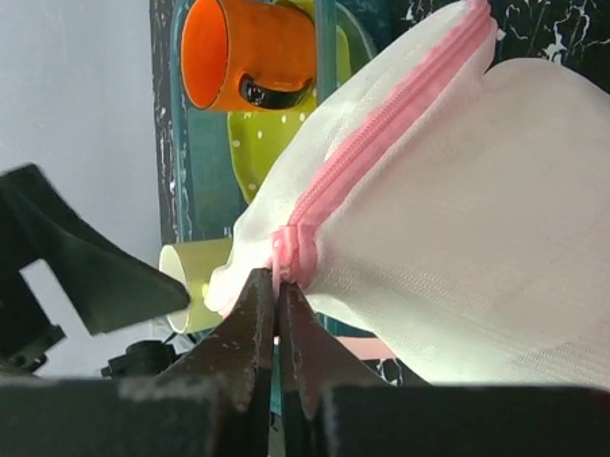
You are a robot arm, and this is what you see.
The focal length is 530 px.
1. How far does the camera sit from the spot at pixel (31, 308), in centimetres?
27.9
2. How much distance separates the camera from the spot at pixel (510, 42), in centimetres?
30.7
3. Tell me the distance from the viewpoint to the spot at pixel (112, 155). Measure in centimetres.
83.6
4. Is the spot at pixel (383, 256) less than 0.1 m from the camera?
No.
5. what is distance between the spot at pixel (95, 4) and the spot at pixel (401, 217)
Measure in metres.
0.789
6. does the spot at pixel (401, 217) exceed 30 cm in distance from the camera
No.
